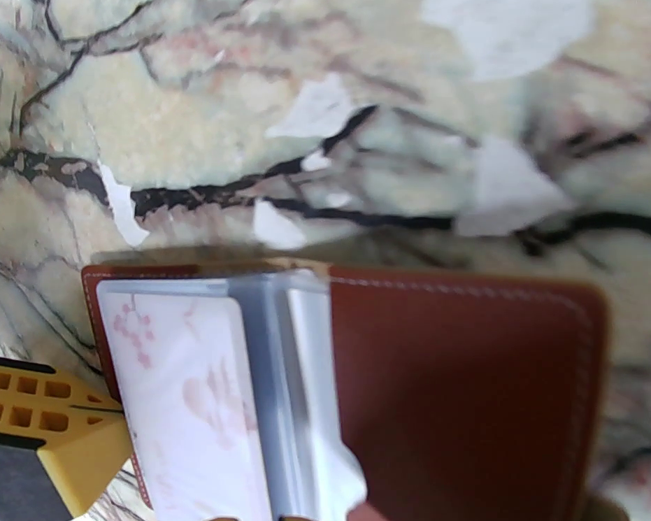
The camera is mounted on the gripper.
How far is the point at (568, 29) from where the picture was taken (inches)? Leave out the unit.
3
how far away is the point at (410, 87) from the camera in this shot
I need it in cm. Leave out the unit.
9
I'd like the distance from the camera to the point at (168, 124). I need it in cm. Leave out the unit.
12
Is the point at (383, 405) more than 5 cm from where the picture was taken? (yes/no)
Yes
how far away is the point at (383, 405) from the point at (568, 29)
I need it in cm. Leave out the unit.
9
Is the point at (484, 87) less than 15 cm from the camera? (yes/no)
Yes
